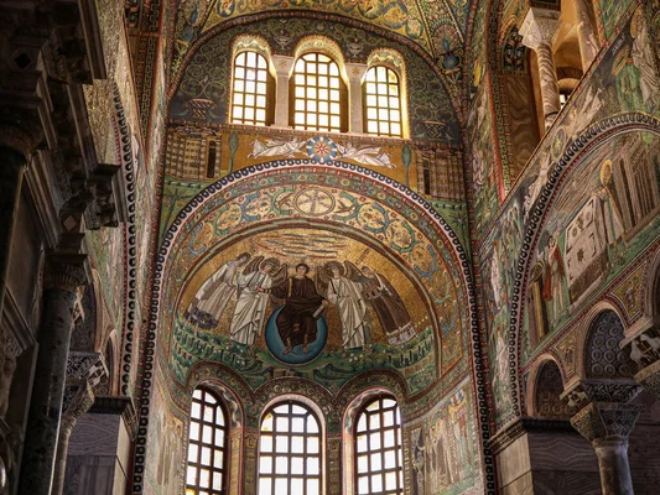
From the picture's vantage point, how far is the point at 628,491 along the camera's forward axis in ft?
34.9

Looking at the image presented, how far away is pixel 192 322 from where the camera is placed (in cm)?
1680

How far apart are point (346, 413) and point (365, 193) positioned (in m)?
5.32

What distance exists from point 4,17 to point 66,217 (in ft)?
6.65

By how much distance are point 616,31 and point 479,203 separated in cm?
508

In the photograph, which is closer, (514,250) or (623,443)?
(623,443)

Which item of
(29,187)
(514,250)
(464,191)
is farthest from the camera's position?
(464,191)

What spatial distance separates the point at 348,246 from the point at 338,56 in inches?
148

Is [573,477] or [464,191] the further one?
[464,191]

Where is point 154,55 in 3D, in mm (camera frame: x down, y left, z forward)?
(-2969, 2712, 13210)

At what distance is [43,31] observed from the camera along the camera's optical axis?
5038 millimetres

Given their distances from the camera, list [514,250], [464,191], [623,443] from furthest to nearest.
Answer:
[464,191]
[514,250]
[623,443]

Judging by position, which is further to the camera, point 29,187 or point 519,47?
point 519,47

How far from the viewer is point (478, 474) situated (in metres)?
13.5

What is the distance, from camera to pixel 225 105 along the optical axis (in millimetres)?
15541

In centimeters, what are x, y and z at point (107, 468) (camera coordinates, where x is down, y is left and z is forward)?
(280, 282, 1085)

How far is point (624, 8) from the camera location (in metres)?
10.2

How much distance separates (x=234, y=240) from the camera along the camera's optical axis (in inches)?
623

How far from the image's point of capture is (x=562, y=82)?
15286 millimetres

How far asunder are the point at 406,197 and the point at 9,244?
1084cm

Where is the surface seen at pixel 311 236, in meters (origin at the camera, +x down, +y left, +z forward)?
(-0.21, 0.36, 16.75)

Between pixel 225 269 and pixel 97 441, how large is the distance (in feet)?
20.0

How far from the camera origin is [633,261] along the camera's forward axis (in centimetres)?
964
